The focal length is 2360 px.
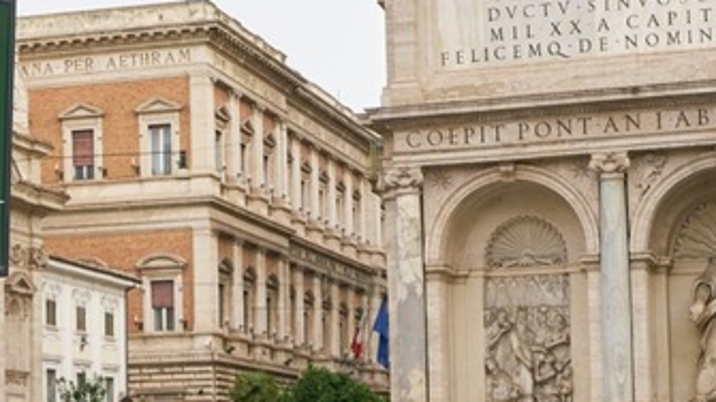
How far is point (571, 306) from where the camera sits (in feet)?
145

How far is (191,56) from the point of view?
3093 inches

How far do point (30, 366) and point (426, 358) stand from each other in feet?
62.0

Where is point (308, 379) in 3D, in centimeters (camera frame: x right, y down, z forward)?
(-151, 549, 7278)

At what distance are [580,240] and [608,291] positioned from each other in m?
1.41

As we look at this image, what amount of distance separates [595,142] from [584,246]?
2.01m

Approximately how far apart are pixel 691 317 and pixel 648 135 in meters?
3.47

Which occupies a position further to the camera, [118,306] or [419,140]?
[118,306]

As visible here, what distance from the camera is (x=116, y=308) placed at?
7176 centimetres

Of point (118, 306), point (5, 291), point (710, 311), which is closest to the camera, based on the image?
point (710, 311)

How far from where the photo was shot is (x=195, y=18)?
78389 mm

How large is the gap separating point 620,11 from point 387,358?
8.55m

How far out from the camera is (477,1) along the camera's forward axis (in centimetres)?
4485

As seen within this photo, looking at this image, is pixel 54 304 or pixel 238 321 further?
pixel 238 321

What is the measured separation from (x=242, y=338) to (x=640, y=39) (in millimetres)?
37495

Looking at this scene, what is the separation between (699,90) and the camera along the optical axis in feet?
138

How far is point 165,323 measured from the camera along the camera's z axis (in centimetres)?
7742

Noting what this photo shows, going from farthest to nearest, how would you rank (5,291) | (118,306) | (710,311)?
(118,306)
(5,291)
(710,311)

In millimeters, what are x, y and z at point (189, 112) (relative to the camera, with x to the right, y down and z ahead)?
(-5610, -2946, 78202)

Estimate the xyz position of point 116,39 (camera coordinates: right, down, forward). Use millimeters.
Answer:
(-8152, -5444, 79357)

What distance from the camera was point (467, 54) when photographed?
4486 cm

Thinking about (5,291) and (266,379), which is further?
(266,379)

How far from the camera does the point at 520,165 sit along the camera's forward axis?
143 feet
